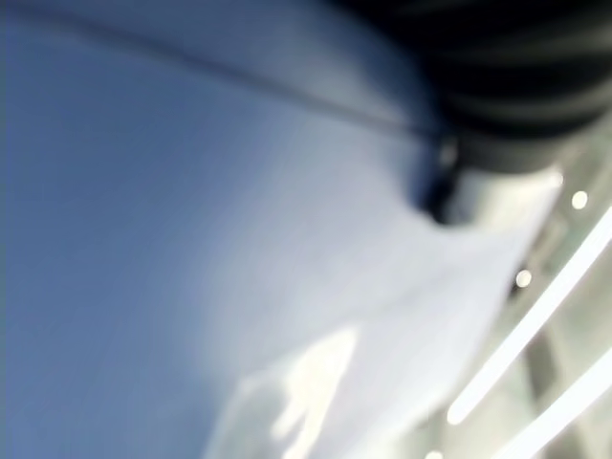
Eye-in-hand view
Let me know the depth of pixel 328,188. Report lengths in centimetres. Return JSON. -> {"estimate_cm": 7.2}
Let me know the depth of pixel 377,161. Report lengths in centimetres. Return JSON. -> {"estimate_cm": 7.6}
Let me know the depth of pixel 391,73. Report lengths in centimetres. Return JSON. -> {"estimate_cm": 6.5}
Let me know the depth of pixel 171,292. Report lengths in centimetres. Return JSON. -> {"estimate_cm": 6.4}
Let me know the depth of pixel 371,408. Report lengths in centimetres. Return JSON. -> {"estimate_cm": 14.8}
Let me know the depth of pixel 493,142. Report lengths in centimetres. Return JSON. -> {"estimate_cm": 6.7}
